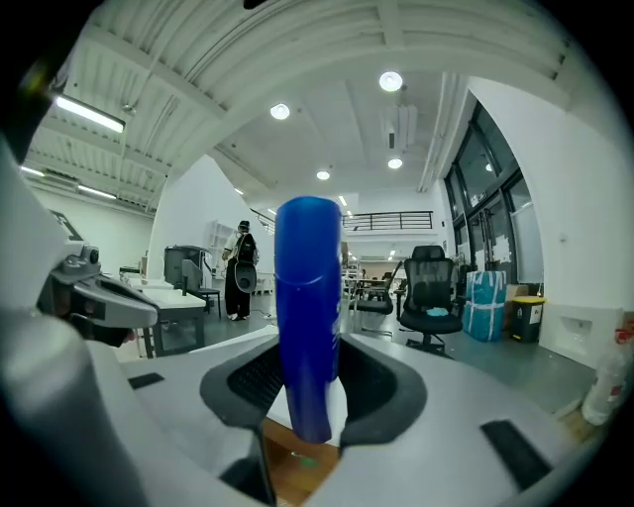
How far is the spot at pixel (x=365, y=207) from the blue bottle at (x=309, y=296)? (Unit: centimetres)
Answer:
671.8 cm.
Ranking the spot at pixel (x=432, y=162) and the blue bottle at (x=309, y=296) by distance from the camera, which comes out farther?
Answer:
The spot at pixel (x=432, y=162).
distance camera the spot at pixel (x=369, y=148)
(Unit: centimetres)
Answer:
437.7 cm.
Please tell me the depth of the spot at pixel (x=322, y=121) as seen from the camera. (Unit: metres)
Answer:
3.616 m.
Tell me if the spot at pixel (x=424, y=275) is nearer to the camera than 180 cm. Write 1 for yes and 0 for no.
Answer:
1
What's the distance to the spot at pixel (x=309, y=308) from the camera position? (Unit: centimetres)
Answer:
7.6 cm.
